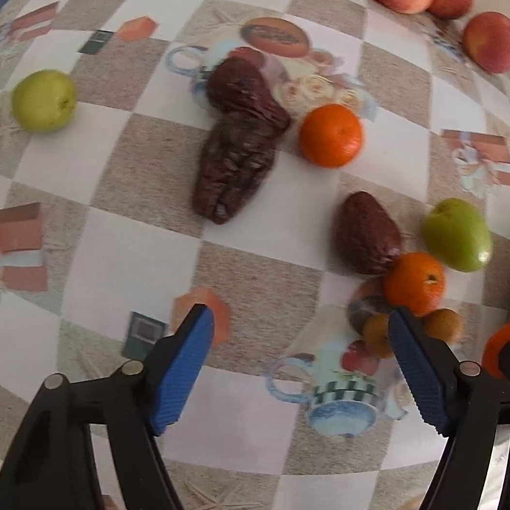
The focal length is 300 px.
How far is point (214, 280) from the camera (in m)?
0.136
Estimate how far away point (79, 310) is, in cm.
11.2
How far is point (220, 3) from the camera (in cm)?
17.1
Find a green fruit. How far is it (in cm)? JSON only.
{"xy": [456, 233], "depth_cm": 14.9}
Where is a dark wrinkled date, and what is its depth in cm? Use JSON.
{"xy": [239, 150], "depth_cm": 12.4}
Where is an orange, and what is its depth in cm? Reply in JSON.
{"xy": [330, 133], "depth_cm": 14.1}
